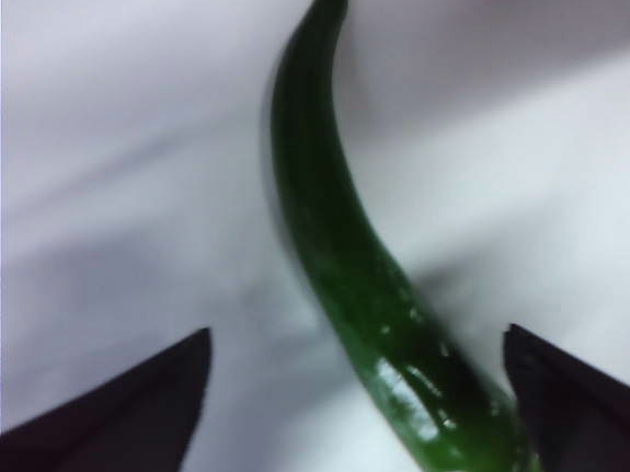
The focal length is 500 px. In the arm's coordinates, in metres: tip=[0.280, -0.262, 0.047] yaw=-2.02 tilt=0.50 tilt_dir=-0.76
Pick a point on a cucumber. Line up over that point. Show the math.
Cucumber: pixel (374, 308)
Spot straight below the gripper: (358, 343)
Offset right in the image ≈ 0.003 m
Offset up in the image ≈ 0.009 m
Image right, in the arm's axes = (cos(yaw), sin(yaw)) = (cos(-2.02), sin(-2.02)) = (-0.434, -0.901)
Image up, in the arm's axes = (-sin(yaw), cos(yaw)) = (0.901, -0.434)
Move = offset right × image right + offset up × image up = 0.003 × (-0.434, -0.901) + 0.009 × (0.901, -0.434) = (0.007, -0.007) m
Target = tip + move = (0.280, -0.262) + (0.007, -0.007) = (0.287, -0.269) m
Length of the move = √(0.007² + (-0.007)²) = 0.010 m
Already lined up (within 0.02 m)? 0.010 < 0.02, so yes
